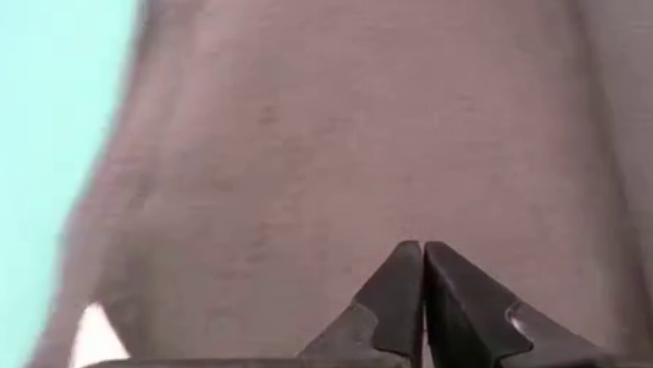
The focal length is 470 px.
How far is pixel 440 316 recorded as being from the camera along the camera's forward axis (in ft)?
0.274

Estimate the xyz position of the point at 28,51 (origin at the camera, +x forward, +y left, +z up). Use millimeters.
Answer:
(283, 168, 75)

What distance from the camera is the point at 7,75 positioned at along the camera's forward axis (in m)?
0.277

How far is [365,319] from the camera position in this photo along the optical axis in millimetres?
68

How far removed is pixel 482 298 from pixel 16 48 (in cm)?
30.8

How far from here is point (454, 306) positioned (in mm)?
74

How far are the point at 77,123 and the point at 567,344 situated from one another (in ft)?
0.833

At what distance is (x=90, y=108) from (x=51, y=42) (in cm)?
6.2

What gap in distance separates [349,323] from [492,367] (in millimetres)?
21

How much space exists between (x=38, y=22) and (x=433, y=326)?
0.304m

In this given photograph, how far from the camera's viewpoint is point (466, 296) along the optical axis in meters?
0.074

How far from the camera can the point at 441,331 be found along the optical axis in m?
0.083

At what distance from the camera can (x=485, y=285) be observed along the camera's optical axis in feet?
0.257

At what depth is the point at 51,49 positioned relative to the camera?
11.01 inches

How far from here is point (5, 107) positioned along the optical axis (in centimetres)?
26.6

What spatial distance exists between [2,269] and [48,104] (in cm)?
8.9

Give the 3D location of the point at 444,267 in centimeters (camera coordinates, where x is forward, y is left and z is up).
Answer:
(8.7, -2.3, -1.6)

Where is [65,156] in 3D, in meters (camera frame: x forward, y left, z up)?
(0.242, 0.126, 0.013)
